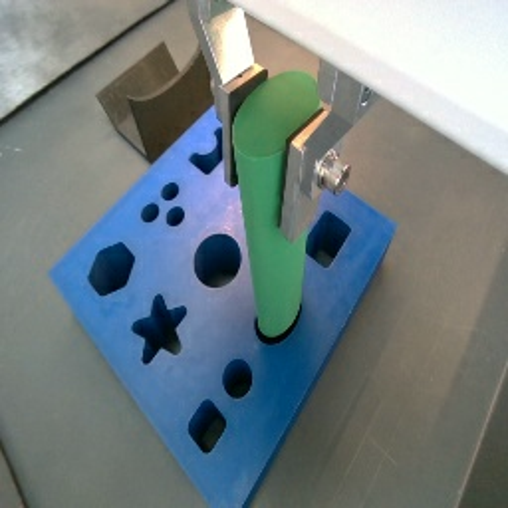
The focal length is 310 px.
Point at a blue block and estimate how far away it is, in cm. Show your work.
Pixel: (175, 324)
Edge pixels: (88, 233), (320, 372)
Span in the image = √((320 − 88)² + (372 − 233)²) = 270 px
True span ≈ 23.6 cm
Distance = focal length × true span ÷ span in the image = 310 × 23.6 ÷ 270 = 27.1 cm
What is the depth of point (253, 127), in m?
0.126
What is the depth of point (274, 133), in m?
0.124
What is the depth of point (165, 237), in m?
0.297
